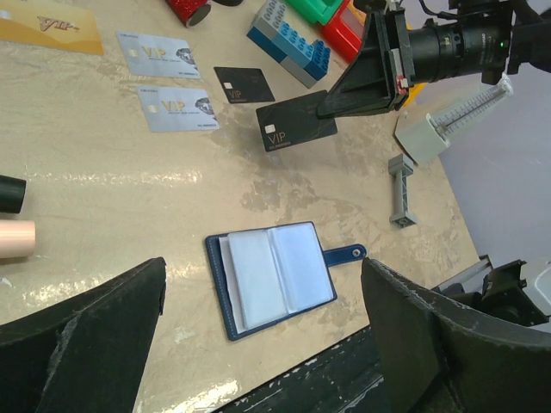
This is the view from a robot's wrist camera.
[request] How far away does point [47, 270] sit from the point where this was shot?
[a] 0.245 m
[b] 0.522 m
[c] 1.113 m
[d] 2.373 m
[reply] [a]
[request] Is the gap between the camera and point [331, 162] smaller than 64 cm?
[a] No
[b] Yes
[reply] [b]
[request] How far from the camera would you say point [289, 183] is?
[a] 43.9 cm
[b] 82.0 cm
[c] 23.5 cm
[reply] [a]
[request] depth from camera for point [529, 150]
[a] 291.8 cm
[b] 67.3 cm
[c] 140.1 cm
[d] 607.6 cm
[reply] [b]
